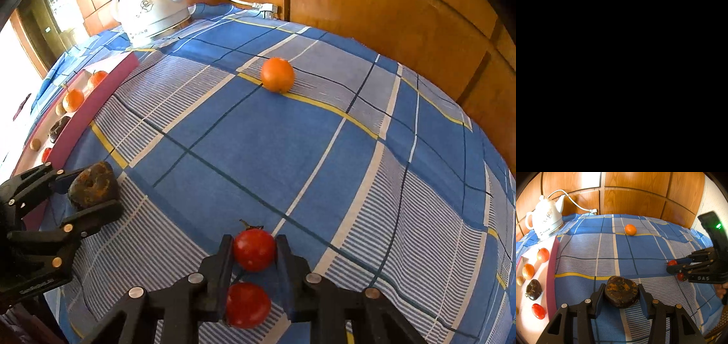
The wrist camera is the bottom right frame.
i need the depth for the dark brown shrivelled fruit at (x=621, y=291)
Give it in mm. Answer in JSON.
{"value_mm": 95}
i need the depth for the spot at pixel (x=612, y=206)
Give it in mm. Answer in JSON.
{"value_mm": 362}
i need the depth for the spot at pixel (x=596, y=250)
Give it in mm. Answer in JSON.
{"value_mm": 184}
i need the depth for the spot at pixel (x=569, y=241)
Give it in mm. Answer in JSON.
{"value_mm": 193}
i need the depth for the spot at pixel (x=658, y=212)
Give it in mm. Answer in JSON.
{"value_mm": 402}
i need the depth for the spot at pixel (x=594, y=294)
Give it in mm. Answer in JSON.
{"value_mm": 88}
